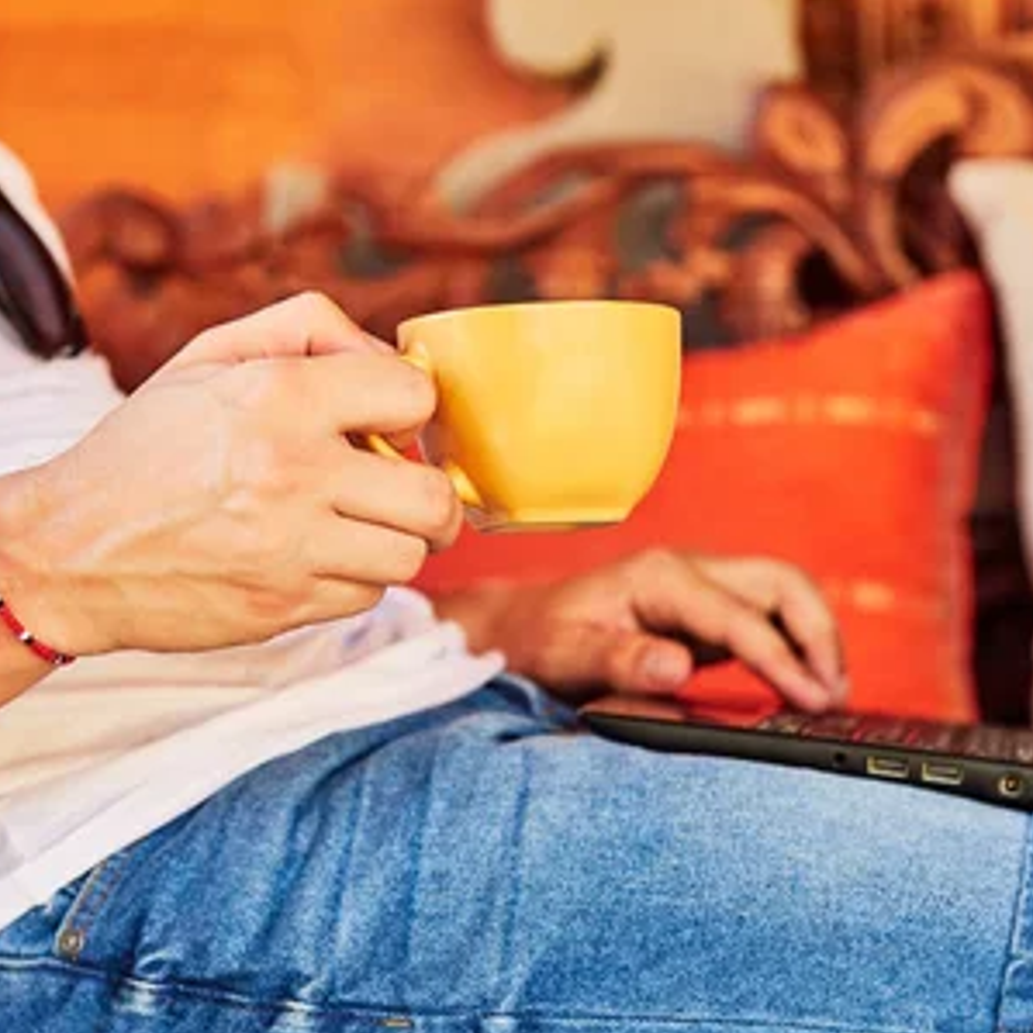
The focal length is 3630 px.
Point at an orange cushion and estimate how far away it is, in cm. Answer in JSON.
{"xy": [823, 488], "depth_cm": 178.8}
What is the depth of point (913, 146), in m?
1.93
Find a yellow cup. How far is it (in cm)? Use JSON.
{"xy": [547, 409], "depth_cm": 110.0}
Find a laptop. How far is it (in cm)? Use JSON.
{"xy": [1003, 744], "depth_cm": 137.6}
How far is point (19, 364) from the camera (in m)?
1.36
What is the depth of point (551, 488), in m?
1.11
